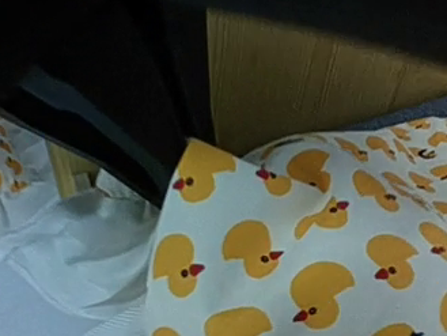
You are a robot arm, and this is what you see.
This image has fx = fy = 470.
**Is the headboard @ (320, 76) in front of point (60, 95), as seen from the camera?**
no

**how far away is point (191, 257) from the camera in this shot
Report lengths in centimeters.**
~11.3 centimeters

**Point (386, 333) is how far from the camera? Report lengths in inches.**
~4.0 inches

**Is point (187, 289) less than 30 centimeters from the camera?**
yes

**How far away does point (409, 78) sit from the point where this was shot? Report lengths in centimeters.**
~36.4 centimeters

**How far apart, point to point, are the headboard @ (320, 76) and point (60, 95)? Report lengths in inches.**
~9.9 inches

